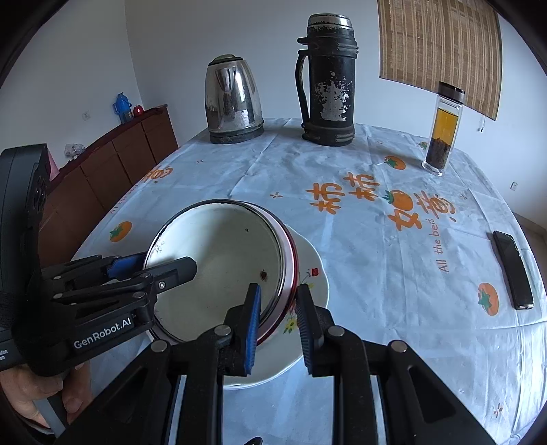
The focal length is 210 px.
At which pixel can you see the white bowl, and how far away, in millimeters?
(219,259), 176 millimeters

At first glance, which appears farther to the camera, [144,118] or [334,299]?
[144,118]

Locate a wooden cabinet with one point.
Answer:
(113,160)

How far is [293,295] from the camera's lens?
115 millimetres

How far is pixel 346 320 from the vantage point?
185 millimetres

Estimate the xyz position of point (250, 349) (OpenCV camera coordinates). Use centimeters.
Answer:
(-0.9, 5.0, 7.2)

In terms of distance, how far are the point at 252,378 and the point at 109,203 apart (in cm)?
209.3

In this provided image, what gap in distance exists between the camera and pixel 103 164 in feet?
4.538

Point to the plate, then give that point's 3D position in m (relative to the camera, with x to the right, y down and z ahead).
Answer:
(315, 273), at (0.037, 0.045, 0.179)

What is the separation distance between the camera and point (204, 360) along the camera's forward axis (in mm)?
59

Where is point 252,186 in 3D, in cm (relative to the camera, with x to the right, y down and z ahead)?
(-3.6, -6.4, 36.6)

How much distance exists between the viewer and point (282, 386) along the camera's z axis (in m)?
0.144

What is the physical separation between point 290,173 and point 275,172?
31 millimetres

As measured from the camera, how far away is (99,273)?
12.6 centimetres

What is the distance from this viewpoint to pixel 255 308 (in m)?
0.094

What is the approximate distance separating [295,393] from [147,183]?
0.496m

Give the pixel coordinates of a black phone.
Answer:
(513, 270)

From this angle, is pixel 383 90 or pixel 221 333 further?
pixel 383 90

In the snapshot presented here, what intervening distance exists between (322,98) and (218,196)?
1.026ft

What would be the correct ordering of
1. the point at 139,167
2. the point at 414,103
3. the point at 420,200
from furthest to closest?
the point at 139,167, the point at 414,103, the point at 420,200

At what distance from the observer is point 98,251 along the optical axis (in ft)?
0.932
